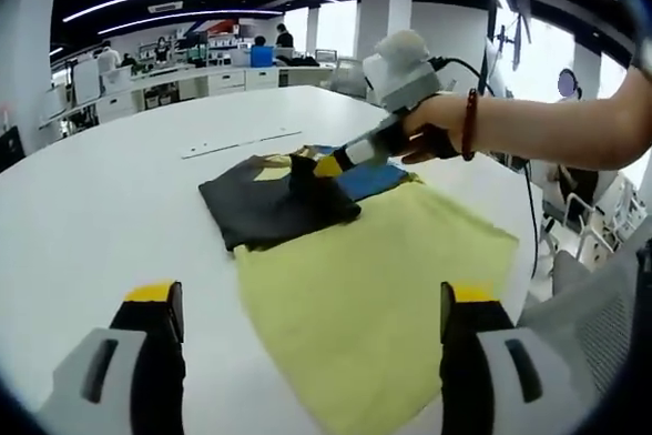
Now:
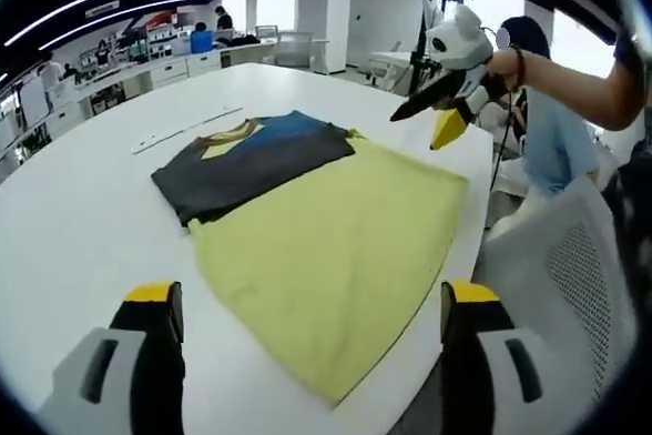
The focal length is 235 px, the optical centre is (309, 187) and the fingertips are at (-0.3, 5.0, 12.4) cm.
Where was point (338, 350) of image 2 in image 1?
[368, 406]
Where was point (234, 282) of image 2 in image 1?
[275, 322]
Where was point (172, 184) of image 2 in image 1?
[220, 201]
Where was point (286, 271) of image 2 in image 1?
[332, 319]
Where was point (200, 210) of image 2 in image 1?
[248, 236]
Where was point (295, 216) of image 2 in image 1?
[347, 261]
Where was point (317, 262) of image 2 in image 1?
[363, 314]
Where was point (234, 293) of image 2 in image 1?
[274, 335]
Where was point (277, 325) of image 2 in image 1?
[312, 375]
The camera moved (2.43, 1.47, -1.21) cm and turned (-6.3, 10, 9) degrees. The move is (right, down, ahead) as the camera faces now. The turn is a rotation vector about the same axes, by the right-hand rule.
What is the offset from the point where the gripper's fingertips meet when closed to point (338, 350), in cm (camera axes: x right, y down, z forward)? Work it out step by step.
In image 1: (368, 406)
Lens distortion: too large to triangulate
Estimated depth ≈ 15.1 cm
Right of the camera ≈ 2.3 cm
Down from the camera ≈ 12.8 cm
Offset = (right, down, depth) − fingertips = (2.3, 12.8, 15.1) − (-0.3, 5.0, 12.4) = (2.6, 7.8, 2.7) cm
Between the fingers? no
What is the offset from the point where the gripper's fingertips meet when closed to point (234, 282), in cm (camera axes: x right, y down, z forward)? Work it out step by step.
In image 1: (275, 322)
Lens distortion: too large to triangulate
Estimated depth ≈ 19.5 cm
Right of the camera ≈ -6.8 cm
Down from the camera ≈ 8.7 cm
Offset = (right, down, depth) − fingertips = (-6.8, 8.7, 19.5) − (-0.3, 5.0, 12.4) = (-6.5, 3.7, 7.1) cm
Between the fingers? no
